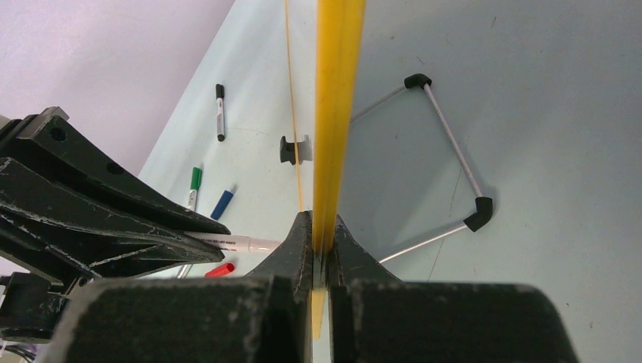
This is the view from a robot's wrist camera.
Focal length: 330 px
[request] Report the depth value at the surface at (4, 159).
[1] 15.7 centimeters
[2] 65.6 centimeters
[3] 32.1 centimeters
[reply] 1
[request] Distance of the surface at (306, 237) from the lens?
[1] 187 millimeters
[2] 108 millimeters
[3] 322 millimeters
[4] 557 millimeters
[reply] 2
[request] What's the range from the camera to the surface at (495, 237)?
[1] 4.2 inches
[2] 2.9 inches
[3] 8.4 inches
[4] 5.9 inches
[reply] 3
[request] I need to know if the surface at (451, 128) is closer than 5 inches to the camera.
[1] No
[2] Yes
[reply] 1
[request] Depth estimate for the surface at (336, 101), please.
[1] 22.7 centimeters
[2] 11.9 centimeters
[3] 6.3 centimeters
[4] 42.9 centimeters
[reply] 3
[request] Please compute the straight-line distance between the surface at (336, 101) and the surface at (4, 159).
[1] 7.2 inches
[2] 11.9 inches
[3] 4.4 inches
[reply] 1
